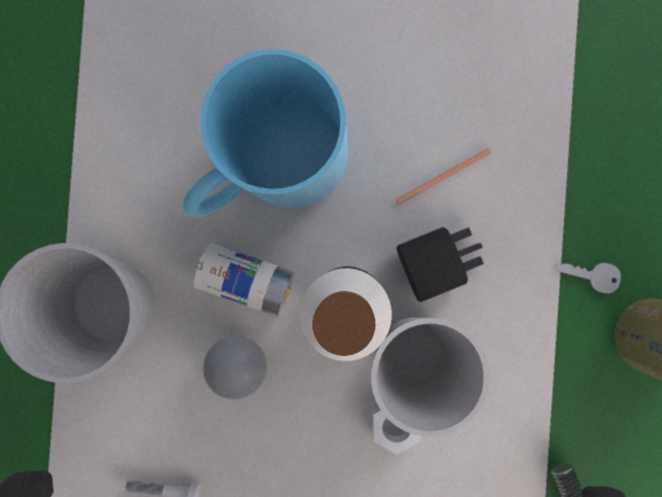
Is the distance from the camera to the charger at <437, 262> greater than the distance to the bottle at <345, 314>? Answer: Yes
Report the depth value at the ball at <235, 368>. Give it in millimeters. A rough figure will do. Just the number. Answer: 423
Report the depth value at the cup at <429, 376>. Give it in millimeters. A rough figure will do. Just the number. Answer: 450
depth from camera for point <559, 266>
Give it in millimeters. A rough figure will do. Just the number. Answer: 455
distance camera point <408, 92>
Give it in millimeters. A rough figure will do. Just the number. Answer: 463
Camera-to-nut at <388, 439> range, in millimeters? A rough figure will do. Just the number. Answer: 445
Are the camera and the mug at <271, 133> more than 300 mm apart? Answer: Yes
